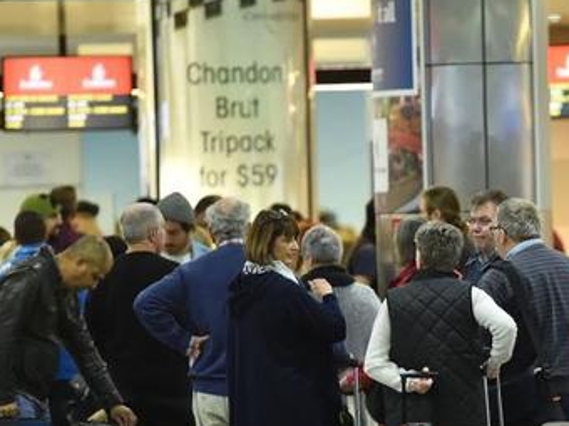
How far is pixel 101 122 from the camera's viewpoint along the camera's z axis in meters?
36.2

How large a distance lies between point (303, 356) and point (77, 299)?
280 cm

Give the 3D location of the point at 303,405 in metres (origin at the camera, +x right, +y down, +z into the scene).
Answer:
(0.07, 0.71, 16.51)

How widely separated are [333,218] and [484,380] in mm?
27378

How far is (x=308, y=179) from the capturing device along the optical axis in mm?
29259

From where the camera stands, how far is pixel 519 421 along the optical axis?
17120 mm

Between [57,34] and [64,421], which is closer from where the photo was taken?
[64,421]

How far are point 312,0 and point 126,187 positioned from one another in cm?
1788

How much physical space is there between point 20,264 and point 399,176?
16.3 feet

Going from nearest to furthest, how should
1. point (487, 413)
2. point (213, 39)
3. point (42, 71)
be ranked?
point (487, 413), point (213, 39), point (42, 71)

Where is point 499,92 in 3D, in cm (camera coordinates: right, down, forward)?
(108, -61, 2267)

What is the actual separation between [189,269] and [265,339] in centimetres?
148

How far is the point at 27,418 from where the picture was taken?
18072mm

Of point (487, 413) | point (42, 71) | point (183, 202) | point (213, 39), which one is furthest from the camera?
point (42, 71)

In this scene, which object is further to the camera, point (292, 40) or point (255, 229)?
point (292, 40)

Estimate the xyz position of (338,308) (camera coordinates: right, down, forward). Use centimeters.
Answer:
(20, 35, 1671)

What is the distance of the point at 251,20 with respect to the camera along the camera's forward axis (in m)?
29.0

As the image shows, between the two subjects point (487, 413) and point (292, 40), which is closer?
point (487, 413)

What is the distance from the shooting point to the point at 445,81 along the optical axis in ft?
74.3

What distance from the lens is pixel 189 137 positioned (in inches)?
1144

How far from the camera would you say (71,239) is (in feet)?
82.4

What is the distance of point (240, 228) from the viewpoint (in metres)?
18.0

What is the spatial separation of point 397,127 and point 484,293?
6.35 meters
